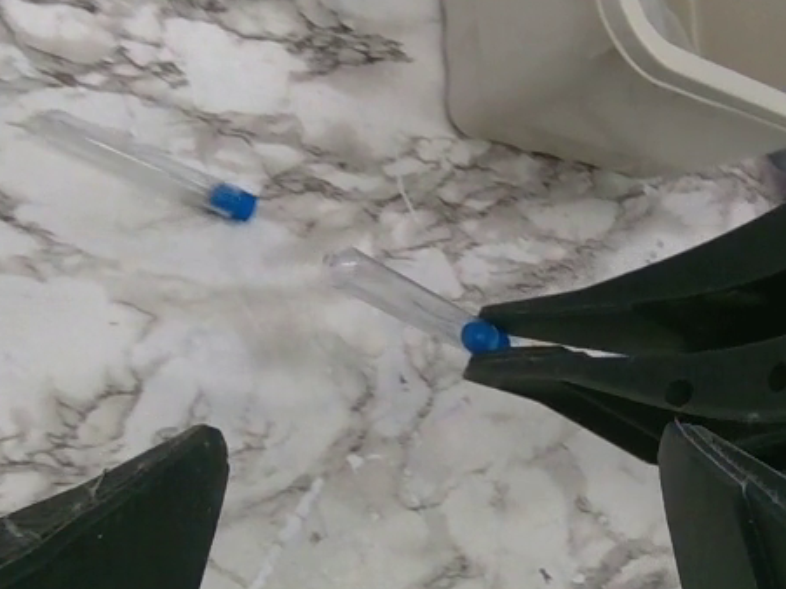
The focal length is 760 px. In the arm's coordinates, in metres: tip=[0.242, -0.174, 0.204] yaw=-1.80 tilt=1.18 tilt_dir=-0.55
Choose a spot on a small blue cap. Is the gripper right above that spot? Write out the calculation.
Small blue cap: at (232, 201)
Where the gripper would land: (160, 467)
Gap right in the picture ≈ 0.017 m
Gap up in the picture ≈ 0.111 m
Picture right, in the arm's axes = (cos(yaw), sin(yaw)) = (cos(-1.80), sin(-1.80)) = (-0.227, -0.974)
Picture up, in the arm's axes = (-sin(yaw), cos(yaw)) = (0.974, -0.227)
Move = gap right * picture right + gap up * picture up = 0.017 * (-0.227, -0.974) + 0.111 * (0.974, -0.227) = (0.104, -0.042) m
Goal = tip + move = (0.242, -0.174) + (0.104, -0.042) = (0.346, -0.216) m
Distance to move = sqrt(0.104^2 + (-0.042)^2) = 0.112 m
Lined up (within 0.02 m)? 0.112 >= 0.02, so no
